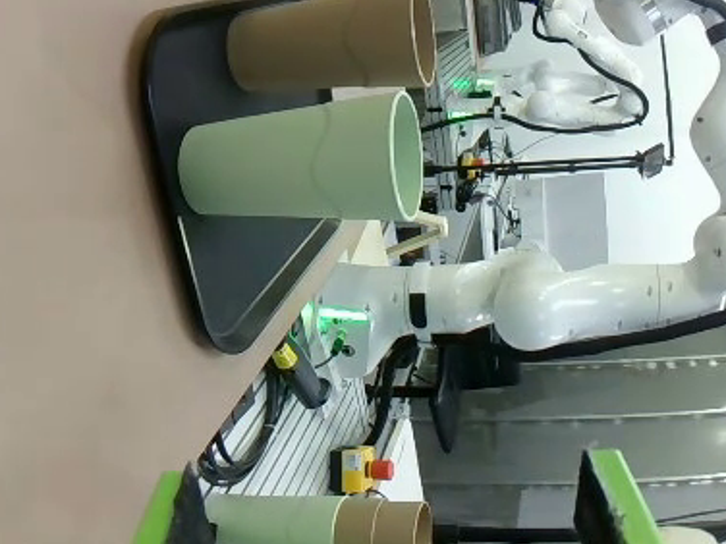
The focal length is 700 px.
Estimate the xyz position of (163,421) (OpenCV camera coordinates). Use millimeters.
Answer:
(-135, 101, 453)

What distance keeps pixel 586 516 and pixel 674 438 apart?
162.27 inches

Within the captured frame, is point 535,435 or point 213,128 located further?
point 535,435

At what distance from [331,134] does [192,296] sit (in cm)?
15.8

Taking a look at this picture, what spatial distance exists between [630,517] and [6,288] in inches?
12.14

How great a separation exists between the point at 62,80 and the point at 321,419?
0.839 m

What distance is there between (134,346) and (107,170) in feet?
0.363

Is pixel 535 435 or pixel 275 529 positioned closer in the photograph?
pixel 275 529

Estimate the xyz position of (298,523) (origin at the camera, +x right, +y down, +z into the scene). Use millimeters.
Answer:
(-71, 272, 723)

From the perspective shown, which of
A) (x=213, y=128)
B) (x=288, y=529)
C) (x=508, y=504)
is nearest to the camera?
(x=213, y=128)

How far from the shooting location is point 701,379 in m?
4.120

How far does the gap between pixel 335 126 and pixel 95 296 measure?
0.176m

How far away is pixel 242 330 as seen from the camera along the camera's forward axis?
562 mm

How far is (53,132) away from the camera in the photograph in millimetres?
355

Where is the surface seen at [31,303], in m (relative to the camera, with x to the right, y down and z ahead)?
(-0.173, 0.018, 0.338)

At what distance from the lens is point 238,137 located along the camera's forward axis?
449 mm

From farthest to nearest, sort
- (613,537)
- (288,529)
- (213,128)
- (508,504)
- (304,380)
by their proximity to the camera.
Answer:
(508,504) > (304,380) > (288,529) > (213,128) > (613,537)

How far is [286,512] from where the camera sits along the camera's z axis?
738 millimetres

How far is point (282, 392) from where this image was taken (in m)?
0.976

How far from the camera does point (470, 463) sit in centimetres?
383.4

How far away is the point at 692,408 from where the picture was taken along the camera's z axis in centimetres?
391.8

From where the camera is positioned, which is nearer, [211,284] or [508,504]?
[211,284]

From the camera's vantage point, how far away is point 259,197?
45.1 cm
